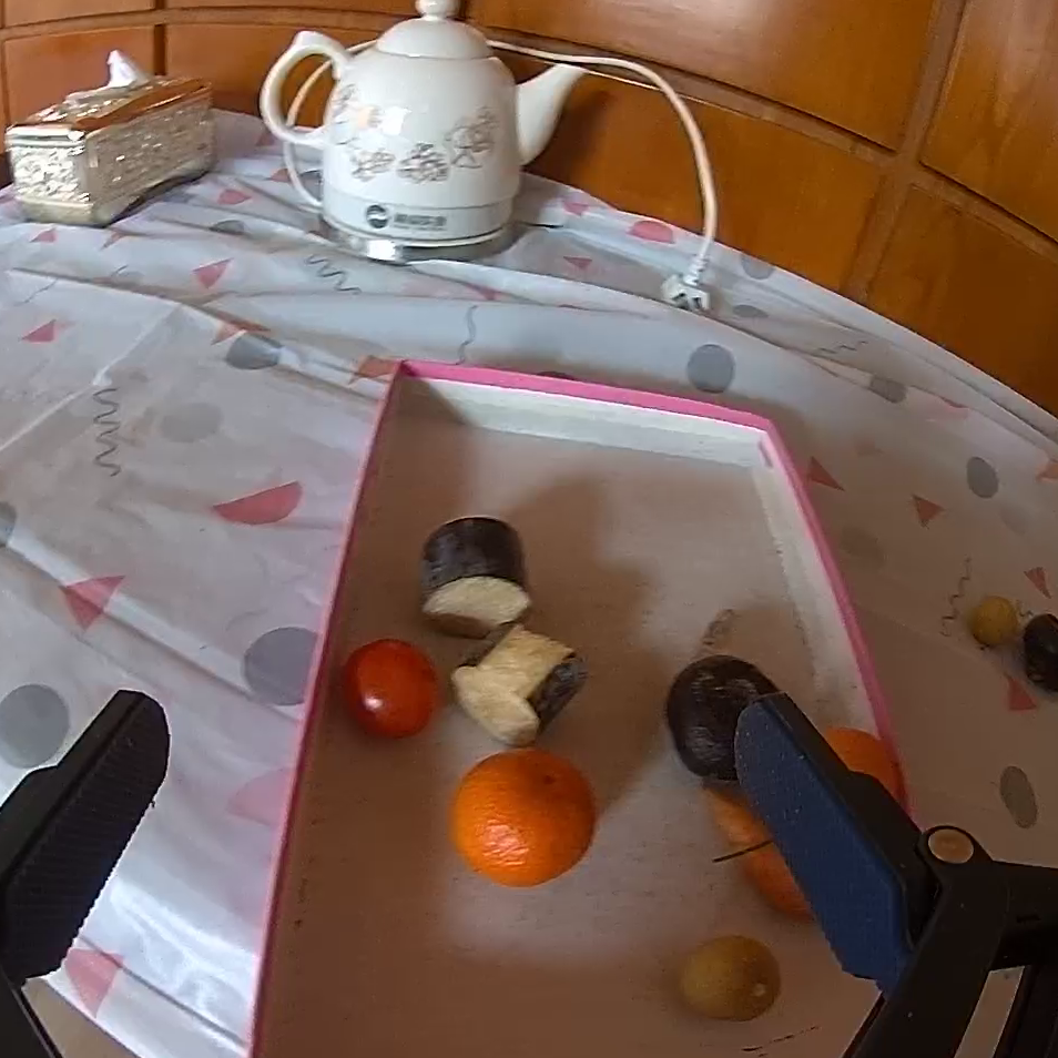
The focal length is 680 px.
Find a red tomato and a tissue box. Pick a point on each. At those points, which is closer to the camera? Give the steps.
Red tomato: pixel (390, 689), depth: about 19.1 cm
Tissue box: pixel (111, 151), depth: about 45.2 cm
Depths: 19.1 < 45.2
Closer to the camera: red tomato
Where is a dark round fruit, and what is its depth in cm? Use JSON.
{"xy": [710, 711], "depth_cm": 19.3}
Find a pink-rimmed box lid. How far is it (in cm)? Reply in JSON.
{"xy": [697, 537], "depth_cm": 28.2}
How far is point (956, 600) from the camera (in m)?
0.285
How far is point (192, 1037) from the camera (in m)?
0.139
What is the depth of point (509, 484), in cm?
29.2
